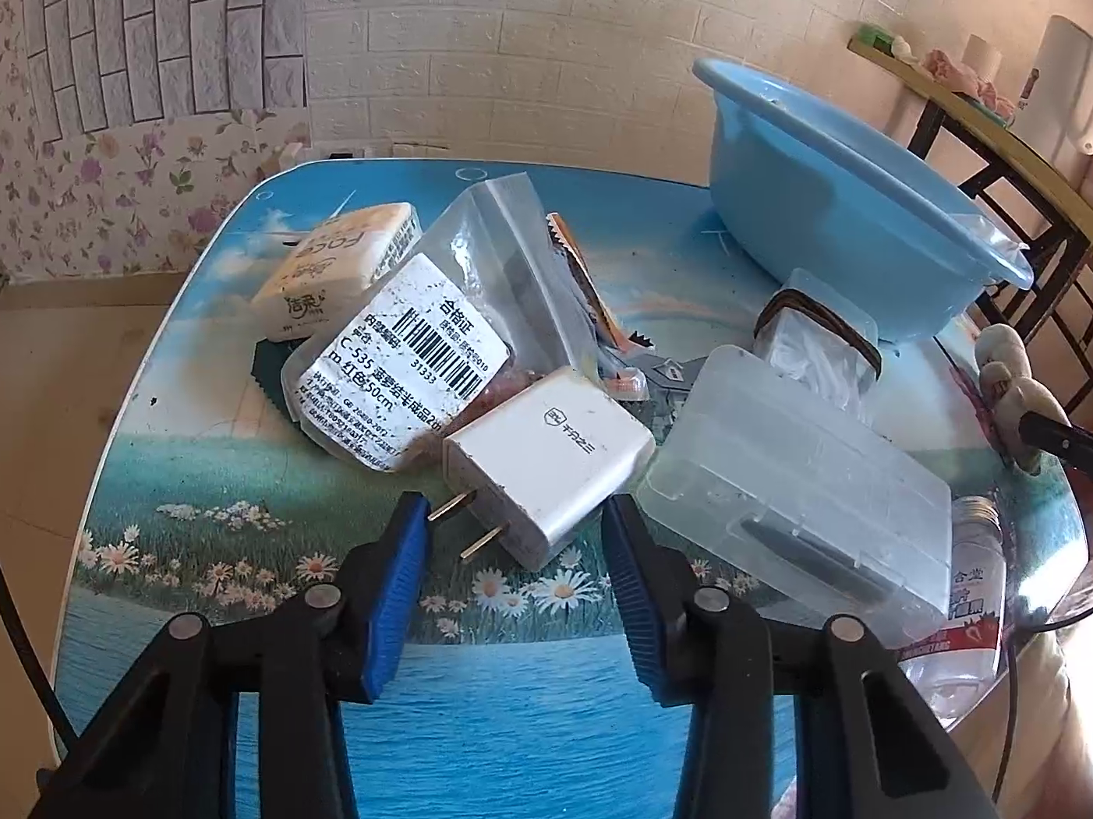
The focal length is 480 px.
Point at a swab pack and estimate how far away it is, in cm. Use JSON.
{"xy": [823, 344], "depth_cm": 15.9}
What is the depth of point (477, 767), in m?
0.085
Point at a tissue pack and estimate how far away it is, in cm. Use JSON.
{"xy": [340, 266], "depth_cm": 14.2}
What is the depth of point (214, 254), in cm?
19.8
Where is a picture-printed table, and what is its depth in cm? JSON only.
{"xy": [511, 734], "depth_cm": 9.1}
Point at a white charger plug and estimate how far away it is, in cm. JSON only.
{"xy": [550, 453], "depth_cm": 11.6}
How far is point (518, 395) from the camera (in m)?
0.128
